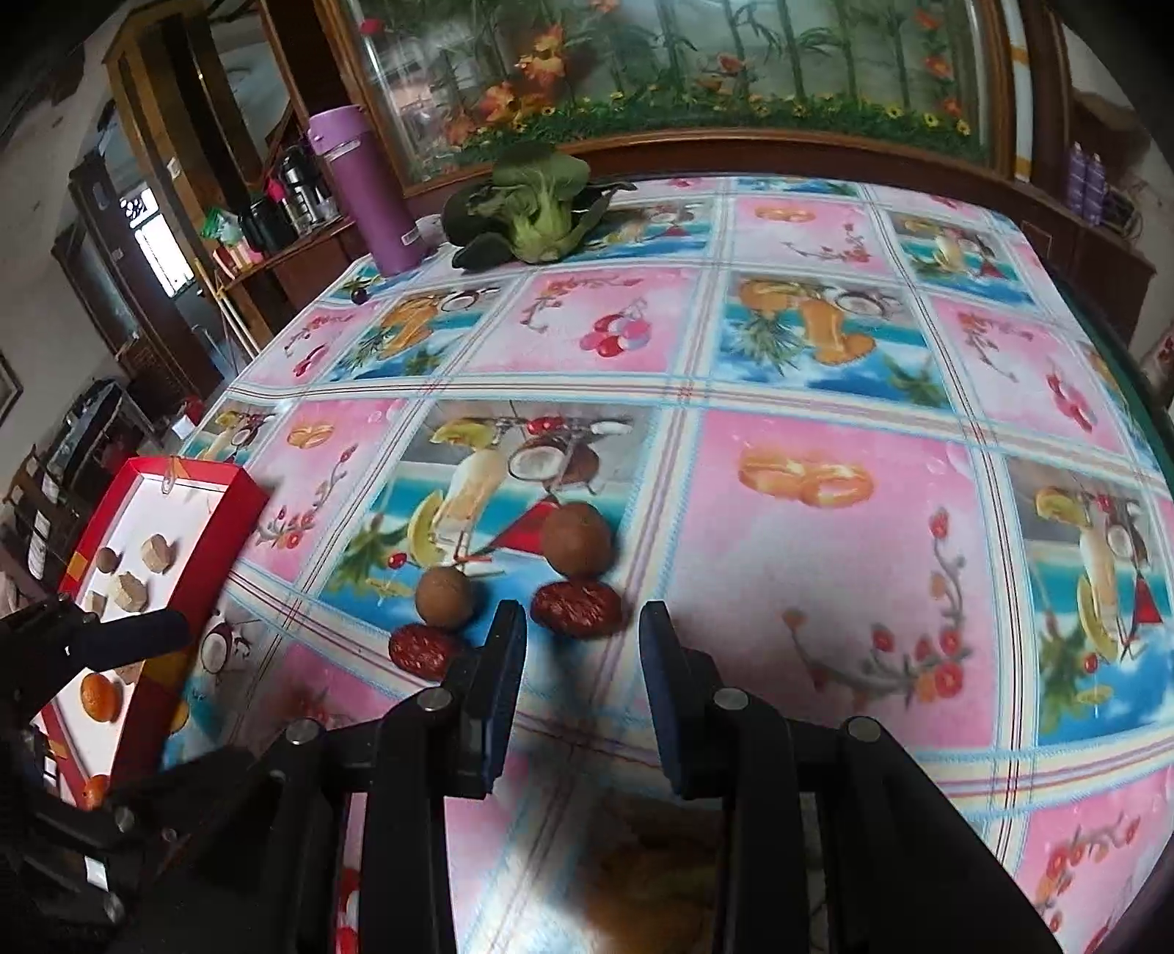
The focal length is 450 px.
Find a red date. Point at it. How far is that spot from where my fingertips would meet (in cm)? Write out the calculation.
Where the fingertips would meet: pixel (585, 621), depth ≈ 12.9 cm
Red date: pixel (572, 607), depth ≈ 13.6 cm
Ahead = object depth − fingertip depth = 13.6 − 12.9 = 0.7 cm
Right of the fingertips ≈ -0.4 cm
Down from the fingertips ≈ -0.2 cm
Distance = √(ahead² + right² + down²) = √(0.7² + (-0.4)² + (-0.2)²) = 0.8 cm
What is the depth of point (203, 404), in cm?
245.6
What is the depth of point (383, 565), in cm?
17.8
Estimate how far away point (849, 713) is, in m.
0.104
